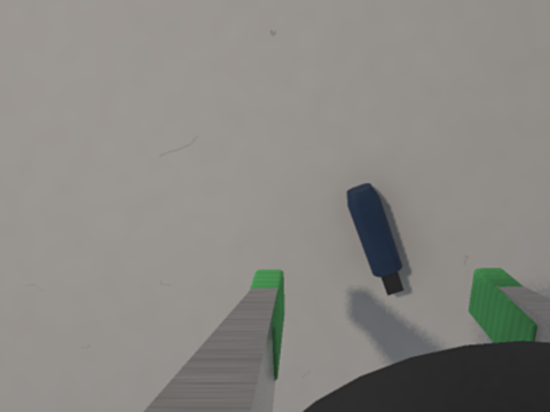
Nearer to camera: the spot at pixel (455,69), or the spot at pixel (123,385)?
the spot at pixel (455,69)
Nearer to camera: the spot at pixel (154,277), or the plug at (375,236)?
the plug at (375,236)
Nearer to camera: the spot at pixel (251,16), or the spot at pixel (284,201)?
the spot at pixel (251,16)
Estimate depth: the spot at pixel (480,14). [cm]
approx. 12.1 centimeters
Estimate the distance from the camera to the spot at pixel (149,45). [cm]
approx. 13.7 centimeters
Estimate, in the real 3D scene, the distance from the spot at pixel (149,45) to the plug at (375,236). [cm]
approx. 12.1 centimeters
